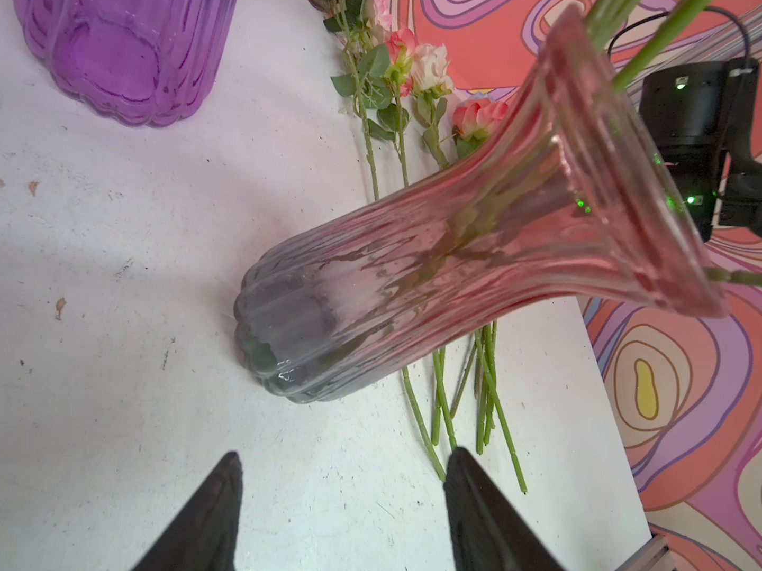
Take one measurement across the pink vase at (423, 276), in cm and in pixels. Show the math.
Physical size ≈ 20.4 cm
Opposite edges: (246, 367), (659, 157)
Apparent size = sqrt((659 - 246)^2 + (367 - 157)^2) = 463 px
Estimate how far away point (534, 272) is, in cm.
11.6
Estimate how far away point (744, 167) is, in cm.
26.6
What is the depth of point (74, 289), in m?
0.186
